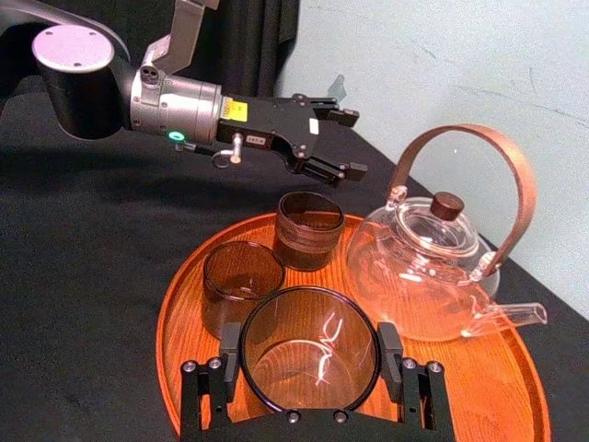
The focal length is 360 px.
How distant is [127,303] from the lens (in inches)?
12.64

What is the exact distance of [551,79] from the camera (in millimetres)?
422

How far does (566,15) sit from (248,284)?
0.456m

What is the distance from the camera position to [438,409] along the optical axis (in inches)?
5.51

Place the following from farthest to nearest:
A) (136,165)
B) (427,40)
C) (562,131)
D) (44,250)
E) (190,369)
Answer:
(427,40) → (136,165) → (562,131) → (44,250) → (190,369)

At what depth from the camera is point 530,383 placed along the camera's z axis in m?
0.312

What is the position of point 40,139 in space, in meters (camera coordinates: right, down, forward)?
(-0.371, -0.126, 0.521)

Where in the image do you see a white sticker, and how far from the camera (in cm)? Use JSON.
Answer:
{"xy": [253, 141], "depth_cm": 35.8}

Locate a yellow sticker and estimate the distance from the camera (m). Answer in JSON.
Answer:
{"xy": [237, 110], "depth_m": 0.355}

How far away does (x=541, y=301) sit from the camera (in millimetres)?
422

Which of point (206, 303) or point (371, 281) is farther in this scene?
point (371, 281)

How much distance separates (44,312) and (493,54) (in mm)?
591

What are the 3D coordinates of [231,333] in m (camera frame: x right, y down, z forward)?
(-0.030, 0.050, 0.168)

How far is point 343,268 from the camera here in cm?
40.5

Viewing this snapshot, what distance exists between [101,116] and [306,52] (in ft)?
2.348

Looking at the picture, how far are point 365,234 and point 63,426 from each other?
27.9cm

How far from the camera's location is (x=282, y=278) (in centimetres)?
29.5

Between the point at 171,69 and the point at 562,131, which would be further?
the point at 562,131

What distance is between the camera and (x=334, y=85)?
0.823 m
